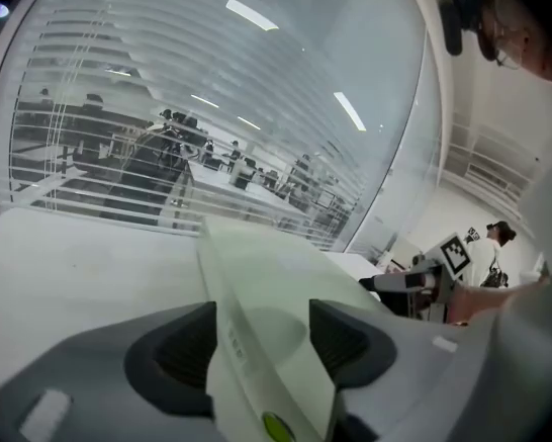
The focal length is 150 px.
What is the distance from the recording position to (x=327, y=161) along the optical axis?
0.379 metres

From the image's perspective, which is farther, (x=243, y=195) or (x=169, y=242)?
(x=243, y=195)

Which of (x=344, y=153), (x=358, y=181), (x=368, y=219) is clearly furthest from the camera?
(x=368, y=219)

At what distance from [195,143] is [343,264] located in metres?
0.557

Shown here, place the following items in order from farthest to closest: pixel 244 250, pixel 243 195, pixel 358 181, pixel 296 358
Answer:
pixel 358 181, pixel 243 195, pixel 244 250, pixel 296 358

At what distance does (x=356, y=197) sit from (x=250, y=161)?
0.433m

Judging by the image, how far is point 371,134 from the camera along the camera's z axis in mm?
426

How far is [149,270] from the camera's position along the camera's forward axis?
14.8cm

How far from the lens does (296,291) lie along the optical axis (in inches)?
4.71

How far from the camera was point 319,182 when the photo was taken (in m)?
0.398

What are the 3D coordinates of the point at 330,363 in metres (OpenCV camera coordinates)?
(0.031, 0.075, 0.061)

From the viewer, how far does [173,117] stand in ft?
0.559

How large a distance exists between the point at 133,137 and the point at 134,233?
0.486ft

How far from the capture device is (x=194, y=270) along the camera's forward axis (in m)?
0.192

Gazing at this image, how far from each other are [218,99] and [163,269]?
26.4 cm

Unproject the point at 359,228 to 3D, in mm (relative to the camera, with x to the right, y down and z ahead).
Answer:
(368, 29, 634)

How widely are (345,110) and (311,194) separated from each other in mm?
240

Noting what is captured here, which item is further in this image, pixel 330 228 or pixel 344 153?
pixel 330 228

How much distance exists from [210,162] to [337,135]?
1.043 feet

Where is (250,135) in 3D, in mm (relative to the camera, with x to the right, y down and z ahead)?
(-44, -153, 249)

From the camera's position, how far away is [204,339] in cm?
6.3

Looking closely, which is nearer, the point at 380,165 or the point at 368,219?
the point at 380,165

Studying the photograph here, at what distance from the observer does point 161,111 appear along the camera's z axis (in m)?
0.157
